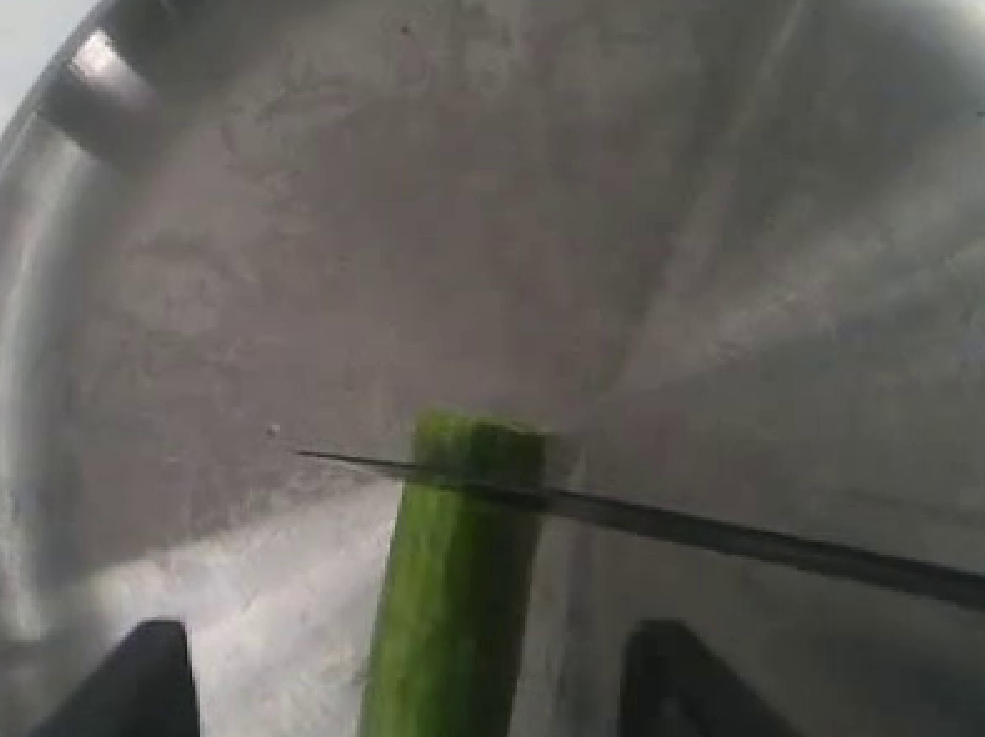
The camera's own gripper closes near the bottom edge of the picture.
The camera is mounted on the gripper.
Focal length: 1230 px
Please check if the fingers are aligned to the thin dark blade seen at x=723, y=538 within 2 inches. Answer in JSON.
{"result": false}
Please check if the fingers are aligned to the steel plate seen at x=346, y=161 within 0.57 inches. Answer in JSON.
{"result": false}
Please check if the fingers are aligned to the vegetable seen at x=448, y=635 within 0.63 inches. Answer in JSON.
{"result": false}
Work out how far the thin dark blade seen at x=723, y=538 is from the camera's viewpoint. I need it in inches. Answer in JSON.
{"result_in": 9.3}
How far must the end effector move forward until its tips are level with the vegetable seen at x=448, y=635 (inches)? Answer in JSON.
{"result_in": 2.9}
